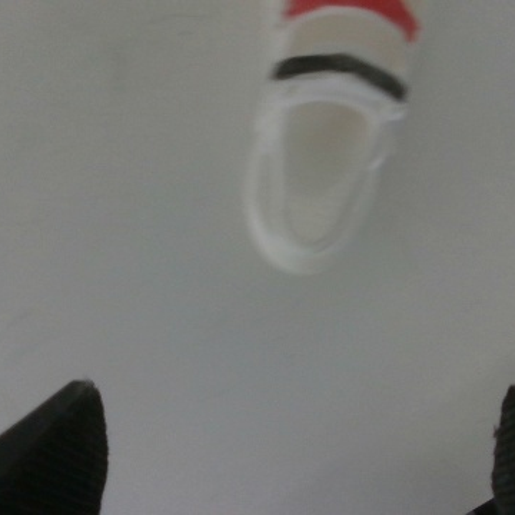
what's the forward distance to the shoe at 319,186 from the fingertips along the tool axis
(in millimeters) Still 123 mm.
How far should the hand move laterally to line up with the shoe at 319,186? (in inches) Looks like 0.4 in to the right.
